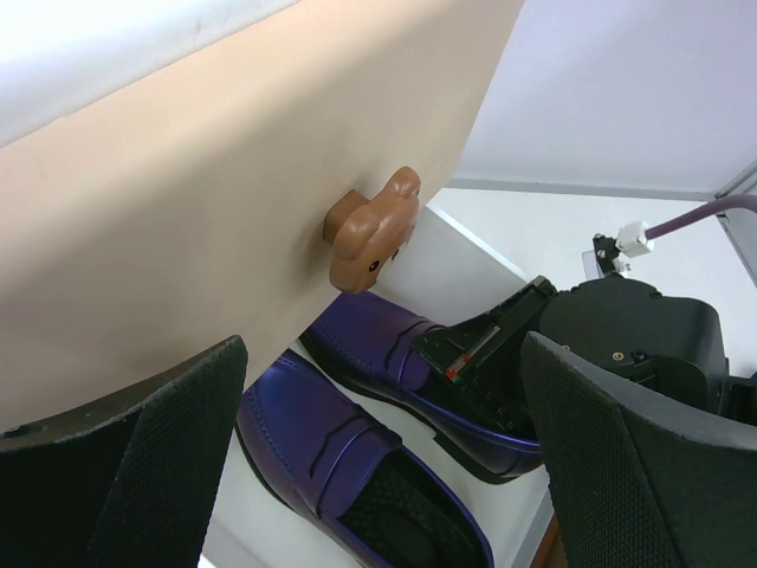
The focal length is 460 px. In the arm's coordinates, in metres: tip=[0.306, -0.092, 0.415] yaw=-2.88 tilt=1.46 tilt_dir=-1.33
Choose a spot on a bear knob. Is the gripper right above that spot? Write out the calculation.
Bear knob: at (373, 227)
Spot straight below the gripper: (323, 482)
Error right in the picture ~ -0.001 m
Error up in the picture ~ 0.058 m
Picture right, in the arm's axes = (cos(yaw), sin(yaw)) = (cos(-2.88), sin(-2.88)) = (-0.966, -0.259)
Picture up, in the arm's axes = (-sin(yaw), cos(yaw)) = (0.259, -0.966)
Move = error right * picture right + error up * picture up = -0.001 * (-0.966, -0.259) + 0.058 * (0.259, -0.966) = (0.016, -0.056) m
Target = tip + move = (0.306, -0.092) + (0.016, -0.056) = (0.322, -0.148) m
Length of the move = sqrt(0.016**2 + (-0.056)**2) = 0.058 m
Lined up (within 0.02 m)? 0.058 >= 0.02, so no
